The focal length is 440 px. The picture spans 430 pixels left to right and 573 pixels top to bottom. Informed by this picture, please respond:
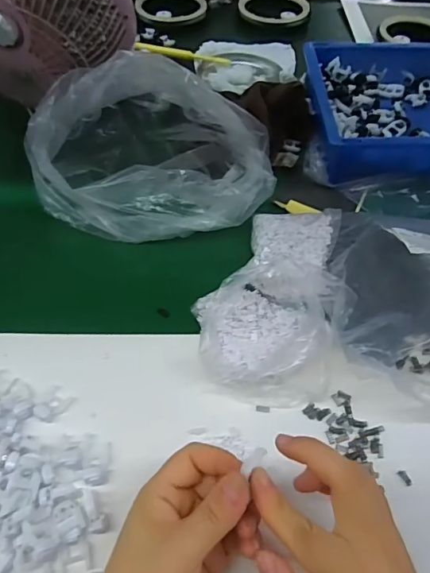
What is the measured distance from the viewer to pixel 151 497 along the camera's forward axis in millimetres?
267

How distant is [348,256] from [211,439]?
210 mm

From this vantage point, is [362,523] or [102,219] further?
[102,219]

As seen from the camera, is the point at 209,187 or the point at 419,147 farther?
the point at 419,147

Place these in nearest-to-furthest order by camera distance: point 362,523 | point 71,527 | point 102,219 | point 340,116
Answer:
point 362,523, point 71,527, point 102,219, point 340,116

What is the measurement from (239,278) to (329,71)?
387mm

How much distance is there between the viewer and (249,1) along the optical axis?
79.1cm

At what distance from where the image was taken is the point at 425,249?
1.273ft

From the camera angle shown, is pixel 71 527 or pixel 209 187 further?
pixel 209 187

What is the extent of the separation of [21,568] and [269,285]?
29.9cm

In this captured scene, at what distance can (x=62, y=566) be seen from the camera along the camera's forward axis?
305 millimetres

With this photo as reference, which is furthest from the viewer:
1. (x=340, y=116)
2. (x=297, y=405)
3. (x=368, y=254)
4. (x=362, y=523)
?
(x=340, y=116)

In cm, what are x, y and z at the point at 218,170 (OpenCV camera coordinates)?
(0.4, -13.8, 52.6)

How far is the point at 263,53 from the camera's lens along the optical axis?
0.70 m

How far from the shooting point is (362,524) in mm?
234

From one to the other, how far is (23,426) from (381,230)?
35.4 cm

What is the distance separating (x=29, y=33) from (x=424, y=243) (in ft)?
1.45

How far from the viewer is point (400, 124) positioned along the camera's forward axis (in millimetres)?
582

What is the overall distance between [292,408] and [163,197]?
9.93 inches

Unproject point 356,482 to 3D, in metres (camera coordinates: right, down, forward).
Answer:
(0.076, 0.106, 0.241)

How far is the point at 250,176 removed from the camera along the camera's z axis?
47.1cm

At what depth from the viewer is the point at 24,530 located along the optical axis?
0.998ft

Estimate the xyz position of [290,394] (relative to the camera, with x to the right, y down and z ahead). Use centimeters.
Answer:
(6.4, 9.1, 37.7)
